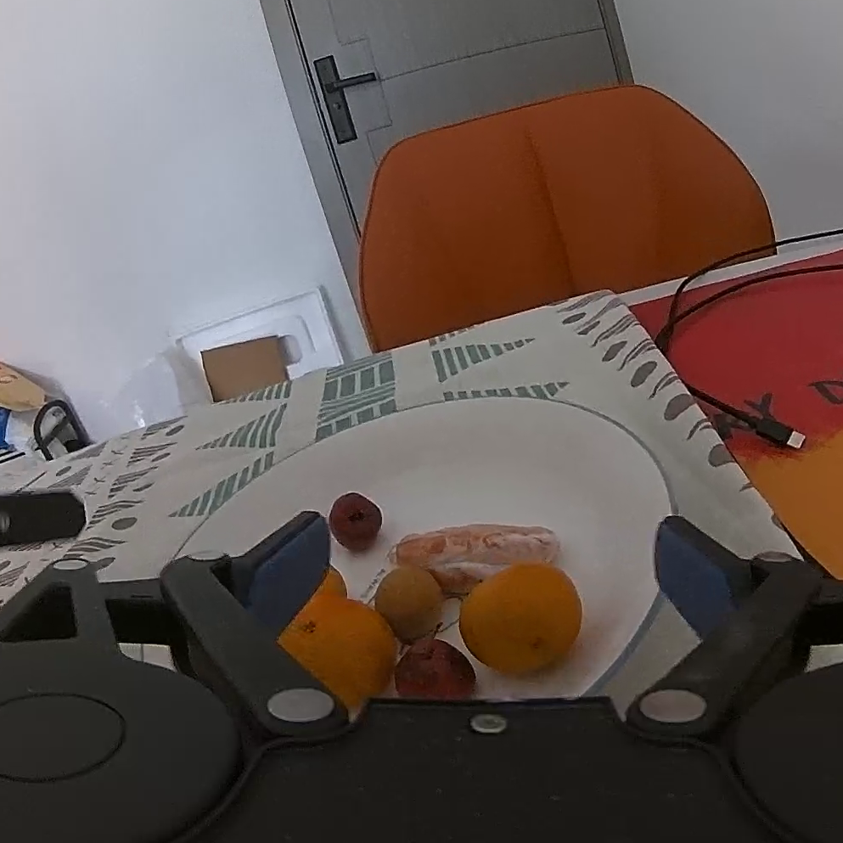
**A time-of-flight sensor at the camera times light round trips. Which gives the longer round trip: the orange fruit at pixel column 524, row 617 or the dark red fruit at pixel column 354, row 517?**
the dark red fruit

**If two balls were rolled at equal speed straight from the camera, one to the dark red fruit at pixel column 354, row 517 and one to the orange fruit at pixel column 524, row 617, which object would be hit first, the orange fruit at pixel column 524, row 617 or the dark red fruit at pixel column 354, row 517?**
the orange fruit

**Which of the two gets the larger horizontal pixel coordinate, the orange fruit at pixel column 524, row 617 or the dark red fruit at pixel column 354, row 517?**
the orange fruit

